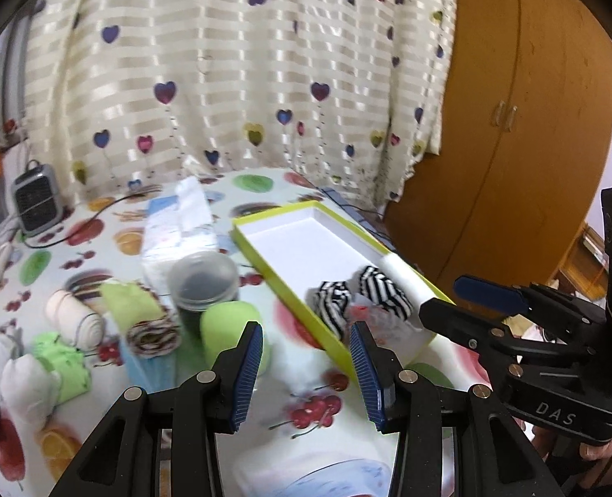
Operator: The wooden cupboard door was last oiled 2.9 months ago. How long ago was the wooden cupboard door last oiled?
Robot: 2.9 months ago
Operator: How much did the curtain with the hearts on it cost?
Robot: I can't tell the curtain's price from the photo.
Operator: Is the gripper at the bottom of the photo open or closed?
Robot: It is open.
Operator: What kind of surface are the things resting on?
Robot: A table with a fruit-patterned cover
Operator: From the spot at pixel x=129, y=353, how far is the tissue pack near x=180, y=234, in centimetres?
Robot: roughly 12.9 centimetres
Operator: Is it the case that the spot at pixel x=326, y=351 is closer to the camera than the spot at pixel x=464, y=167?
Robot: yes
